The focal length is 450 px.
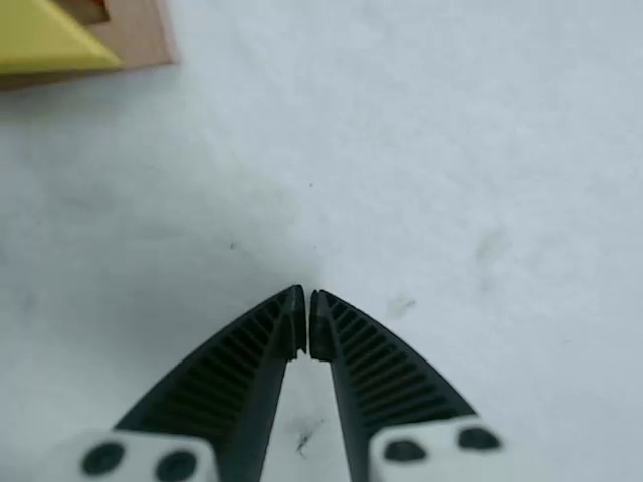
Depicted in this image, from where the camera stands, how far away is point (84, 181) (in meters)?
0.13

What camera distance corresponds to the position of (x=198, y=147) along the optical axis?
4.97 inches

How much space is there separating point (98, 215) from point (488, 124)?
4.50 inches

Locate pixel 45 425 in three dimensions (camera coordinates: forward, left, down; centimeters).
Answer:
(15.4, 9.8, 6.3)

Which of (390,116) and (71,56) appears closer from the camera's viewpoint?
(71,56)

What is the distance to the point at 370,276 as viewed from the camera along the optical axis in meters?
0.14

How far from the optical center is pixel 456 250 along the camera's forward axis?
141mm

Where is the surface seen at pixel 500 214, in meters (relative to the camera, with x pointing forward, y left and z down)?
(0.138, -0.052, -0.008)

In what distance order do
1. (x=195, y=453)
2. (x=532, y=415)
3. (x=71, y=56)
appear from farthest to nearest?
(x=532, y=415), (x=71, y=56), (x=195, y=453)

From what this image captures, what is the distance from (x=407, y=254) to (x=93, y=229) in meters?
0.09

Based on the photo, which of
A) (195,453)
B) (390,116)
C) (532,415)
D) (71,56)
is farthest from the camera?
(532,415)

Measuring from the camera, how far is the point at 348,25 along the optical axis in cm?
11.7

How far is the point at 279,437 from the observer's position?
162mm

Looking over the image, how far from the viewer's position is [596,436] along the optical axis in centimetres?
17.4

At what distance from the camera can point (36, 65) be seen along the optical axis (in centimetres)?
10.4

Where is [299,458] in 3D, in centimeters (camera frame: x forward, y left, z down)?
(16.6, 1.2, 7.9)

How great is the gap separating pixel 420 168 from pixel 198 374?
0.08 meters

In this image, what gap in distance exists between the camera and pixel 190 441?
0.249 ft

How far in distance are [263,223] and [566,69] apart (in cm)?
9.5

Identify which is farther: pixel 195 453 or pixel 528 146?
pixel 528 146

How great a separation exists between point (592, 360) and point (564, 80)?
0.323 feet

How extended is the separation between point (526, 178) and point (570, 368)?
74 mm

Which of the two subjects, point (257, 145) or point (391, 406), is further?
point (257, 145)
